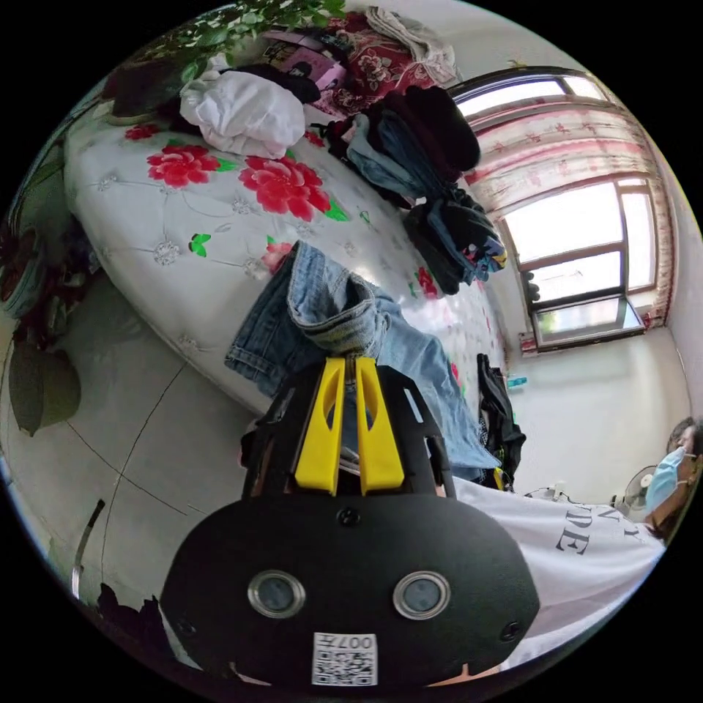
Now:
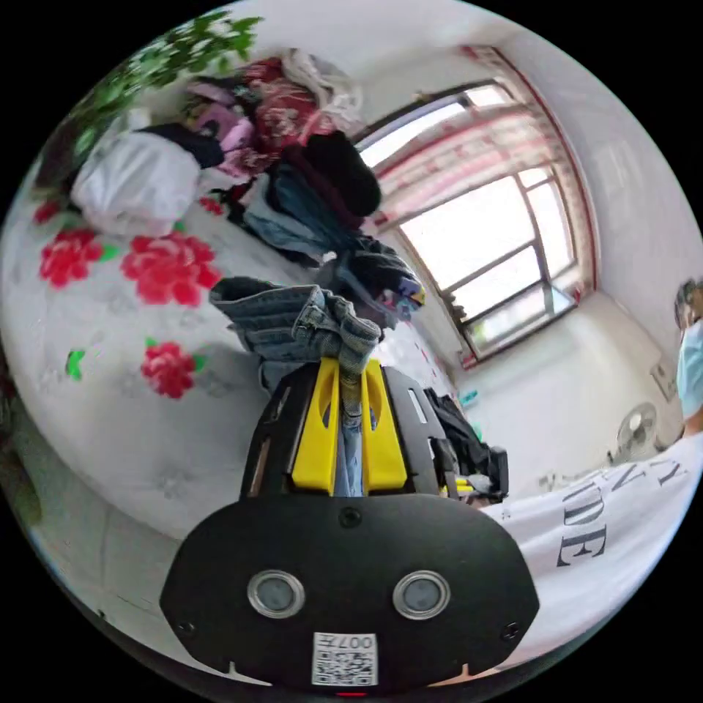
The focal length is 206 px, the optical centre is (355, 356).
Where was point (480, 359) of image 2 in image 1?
[539, 348]
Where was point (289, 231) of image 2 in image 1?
[388, 171]
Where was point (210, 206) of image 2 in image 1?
[312, 139]
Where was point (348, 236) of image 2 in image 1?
[442, 185]
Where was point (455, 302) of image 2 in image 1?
[531, 280]
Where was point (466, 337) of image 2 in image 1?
[533, 320]
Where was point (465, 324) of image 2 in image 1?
[536, 306]
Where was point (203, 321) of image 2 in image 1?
[314, 233]
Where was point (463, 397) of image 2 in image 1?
[511, 380]
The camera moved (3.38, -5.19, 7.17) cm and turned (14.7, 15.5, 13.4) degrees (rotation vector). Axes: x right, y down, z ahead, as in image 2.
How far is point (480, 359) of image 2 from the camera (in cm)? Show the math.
In image 1: (539, 348)
Lens distortion: too large to triangulate
Depth by eye ≈ 235.1 cm
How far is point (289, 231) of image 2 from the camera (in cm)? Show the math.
In image 1: (388, 171)
Lens distortion: too large to triangulate
Depth by eye ≈ 55.6 cm
